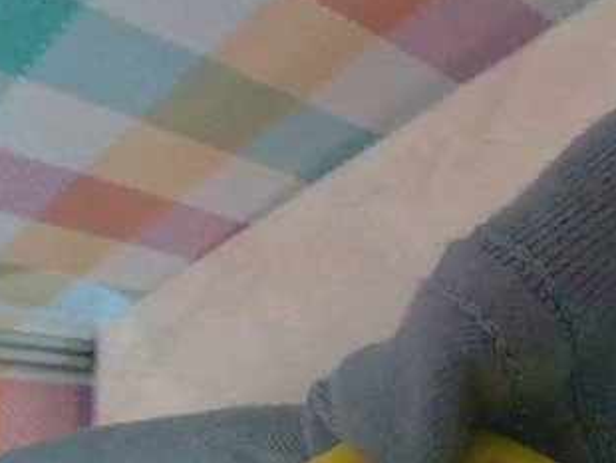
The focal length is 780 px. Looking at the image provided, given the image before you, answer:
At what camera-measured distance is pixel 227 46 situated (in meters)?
0.54

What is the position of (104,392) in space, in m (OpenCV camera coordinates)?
(-0.216, 0.172, 0.892)

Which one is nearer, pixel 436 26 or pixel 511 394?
pixel 511 394

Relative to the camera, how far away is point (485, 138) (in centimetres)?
55.2

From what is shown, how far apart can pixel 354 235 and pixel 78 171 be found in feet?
0.75

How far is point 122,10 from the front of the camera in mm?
508

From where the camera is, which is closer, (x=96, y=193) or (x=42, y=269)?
(x=96, y=193)

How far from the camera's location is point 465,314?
3.29 inches

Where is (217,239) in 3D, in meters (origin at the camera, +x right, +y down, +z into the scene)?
(-0.086, 0.007, 0.783)

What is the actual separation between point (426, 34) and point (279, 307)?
0.27m

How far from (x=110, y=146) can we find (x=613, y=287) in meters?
0.58

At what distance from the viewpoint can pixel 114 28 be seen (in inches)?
20.46

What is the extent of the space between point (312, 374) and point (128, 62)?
27.7 centimetres

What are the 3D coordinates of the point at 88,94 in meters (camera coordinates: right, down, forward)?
(-0.155, -0.099, 0.577)

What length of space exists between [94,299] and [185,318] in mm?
127

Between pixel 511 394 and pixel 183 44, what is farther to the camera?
pixel 183 44

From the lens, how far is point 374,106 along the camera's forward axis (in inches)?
24.26

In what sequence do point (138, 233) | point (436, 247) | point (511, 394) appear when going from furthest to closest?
point (138, 233) → point (436, 247) → point (511, 394)

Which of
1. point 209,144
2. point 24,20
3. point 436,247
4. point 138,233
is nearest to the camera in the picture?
point 24,20

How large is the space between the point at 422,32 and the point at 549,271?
0.49m

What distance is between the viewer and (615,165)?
0.09m

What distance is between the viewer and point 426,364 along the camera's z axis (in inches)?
3.23

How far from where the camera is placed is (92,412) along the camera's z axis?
0.98 metres
